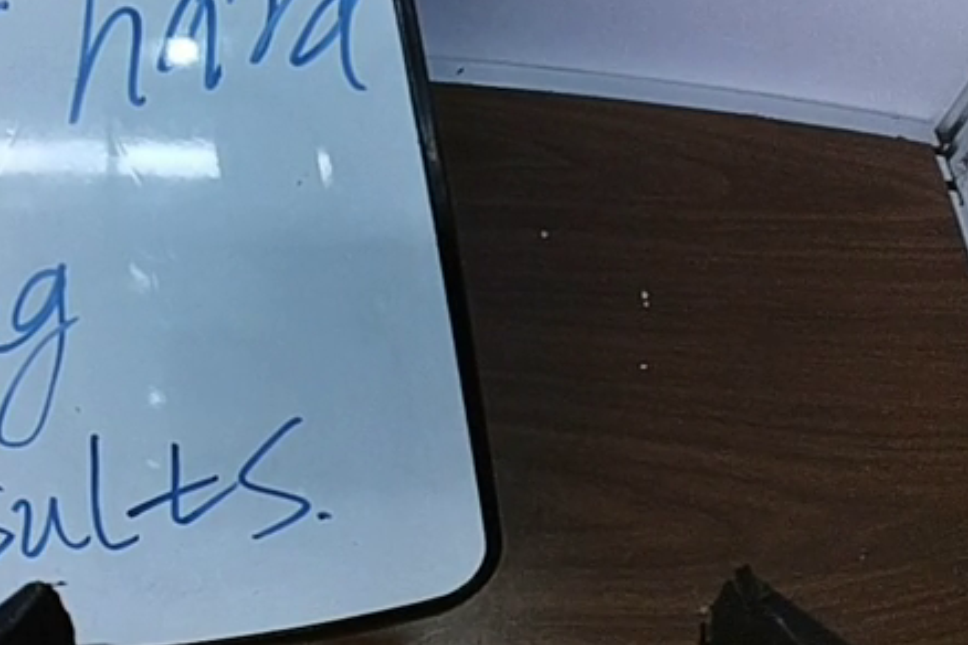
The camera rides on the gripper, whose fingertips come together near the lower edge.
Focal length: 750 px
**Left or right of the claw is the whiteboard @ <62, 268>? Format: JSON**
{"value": "left"}

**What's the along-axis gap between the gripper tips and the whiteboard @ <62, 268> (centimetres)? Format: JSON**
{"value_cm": 12.2}

